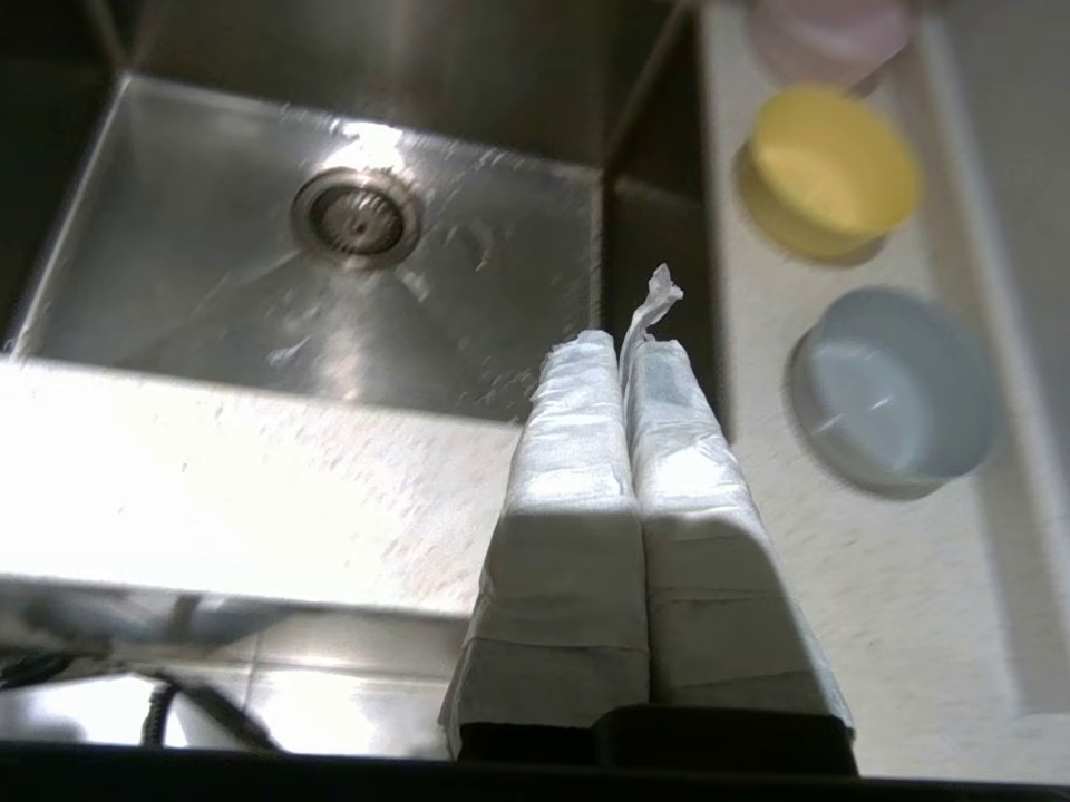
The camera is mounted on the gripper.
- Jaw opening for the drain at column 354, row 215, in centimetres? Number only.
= 11.3
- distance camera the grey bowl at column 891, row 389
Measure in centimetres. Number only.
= 42.8
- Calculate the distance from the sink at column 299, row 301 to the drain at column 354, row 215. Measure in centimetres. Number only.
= 10.4
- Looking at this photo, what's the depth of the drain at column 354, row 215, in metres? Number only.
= 0.666
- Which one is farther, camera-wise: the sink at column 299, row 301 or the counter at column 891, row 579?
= sink
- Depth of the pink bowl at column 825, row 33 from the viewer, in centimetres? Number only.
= 52.4
